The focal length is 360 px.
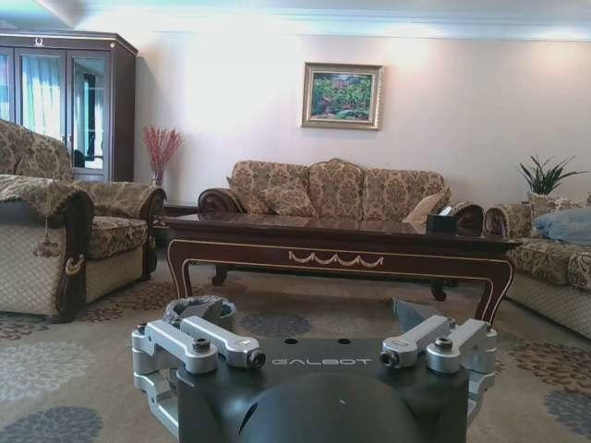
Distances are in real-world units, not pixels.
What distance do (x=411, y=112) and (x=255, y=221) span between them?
2.502 m

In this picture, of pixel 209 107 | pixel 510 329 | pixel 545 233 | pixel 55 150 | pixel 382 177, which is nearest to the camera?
pixel 510 329

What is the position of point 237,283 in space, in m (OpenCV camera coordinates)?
(-0.378, 0.424, 2.567)

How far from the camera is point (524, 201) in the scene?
3457 mm

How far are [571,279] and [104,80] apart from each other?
394.4 cm

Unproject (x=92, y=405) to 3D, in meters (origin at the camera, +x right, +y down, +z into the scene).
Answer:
(-0.595, 0.546, 1.076)

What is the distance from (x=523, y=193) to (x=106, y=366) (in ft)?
12.673

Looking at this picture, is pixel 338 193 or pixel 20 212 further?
pixel 338 193

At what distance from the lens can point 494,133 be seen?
11.799 feet

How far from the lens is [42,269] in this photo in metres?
1.615

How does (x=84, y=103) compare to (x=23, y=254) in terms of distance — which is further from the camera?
(x=84, y=103)

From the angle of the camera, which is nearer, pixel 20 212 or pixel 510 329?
pixel 20 212

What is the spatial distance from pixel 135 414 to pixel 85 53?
3.542 metres

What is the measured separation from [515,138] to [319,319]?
2992 mm

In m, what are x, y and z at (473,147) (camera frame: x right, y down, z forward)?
(1.834, -0.776, 3.621)

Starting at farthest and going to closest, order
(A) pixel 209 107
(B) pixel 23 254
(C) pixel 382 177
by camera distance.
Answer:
(A) pixel 209 107 > (C) pixel 382 177 > (B) pixel 23 254

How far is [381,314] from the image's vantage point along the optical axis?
6.804 feet

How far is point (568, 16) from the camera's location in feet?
11.185

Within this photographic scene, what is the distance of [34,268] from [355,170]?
2688mm

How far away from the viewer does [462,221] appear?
2.792 m

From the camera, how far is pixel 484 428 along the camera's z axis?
1065 mm

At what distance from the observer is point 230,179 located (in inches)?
131.93

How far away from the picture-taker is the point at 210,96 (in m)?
3.774
